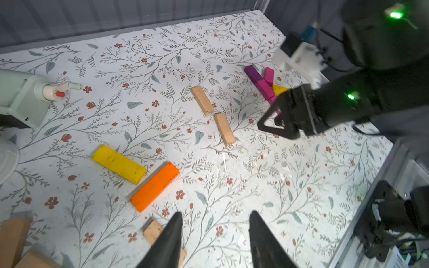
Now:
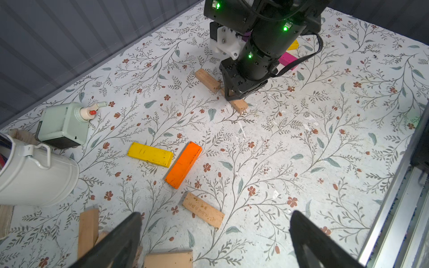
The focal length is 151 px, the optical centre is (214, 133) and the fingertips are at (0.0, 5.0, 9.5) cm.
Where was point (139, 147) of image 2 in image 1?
[108, 152]
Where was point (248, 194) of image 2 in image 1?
[215, 234]
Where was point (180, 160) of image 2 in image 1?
[153, 180]
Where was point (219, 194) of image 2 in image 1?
[186, 228]
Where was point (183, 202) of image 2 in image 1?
[144, 231]
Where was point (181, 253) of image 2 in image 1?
out of view
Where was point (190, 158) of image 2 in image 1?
[164, 181]
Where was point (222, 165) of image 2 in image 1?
[196, 196]
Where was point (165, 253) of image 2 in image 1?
out of view
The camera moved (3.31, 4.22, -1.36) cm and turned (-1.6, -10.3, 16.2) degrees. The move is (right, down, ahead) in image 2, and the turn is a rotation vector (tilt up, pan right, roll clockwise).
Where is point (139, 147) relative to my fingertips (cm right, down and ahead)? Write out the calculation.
In image 1: (108, 152)
Lens distortion: small
Without the rotation = (108, 152) rotated by (1.6, 10.3, -16.2) degrees = (152, 169)
Shift in y = 169 − 147 = 22 px
Pixels from centre = 169 − 133 = 36 px
Depth = (focal length × move down − pixels from centre × move ahead) / shift = (151 × 4.22 − 36 × (-1.36)) / 22 = (637.22 − (-48.96)) / 22 = 686.18 / 22 = 31.2 cm
Right of the camera = (x − centre x) × depth / focal length = (139 − 214) × 31.2 / 151 = -15.5 cm
Down from the camera = (y − centre y) × depth / focal length = (147 − 133) × 31.2 / 151 = 2.9 cm
Offset = (right, down, depth) − fingertips = (-15.5, 2.9, 31.2) − (0.0, 5.0, 9.5) = (-15.5, -2.1, 21.7) cm
Would closing now pinch that exact spot? no
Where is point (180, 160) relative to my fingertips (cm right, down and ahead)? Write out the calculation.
In image 1: (153, 180)
Lens distortion: small
Without the rotation = (153, 180) rotated by (1.6, 10.3, -16.2) degrees = (197, 184)
Shift in y = 184 − 160 = 24 px
Pixels from centre = 184 − 133 = 51 px
Depth = (focal length × move down − pixels from centre × move ahead) / shift = (151 × 4.22 − 51 × (-1.36)) / 24 = (637.22 − (-69.36)) / 24 = 706.58 / 24 = 29.4 cm
Right of the camera ≈ -6.7 cm
Down from the camera ≈ 5.0 cm
Offset = (right, down, depth) − fingertips = (-6.7, 5.0, 29.4) − (0.0, 5.0, 9.5) = (-6.7, 0.0, 19.9) cm
Would closing now pinch that exact spot? no
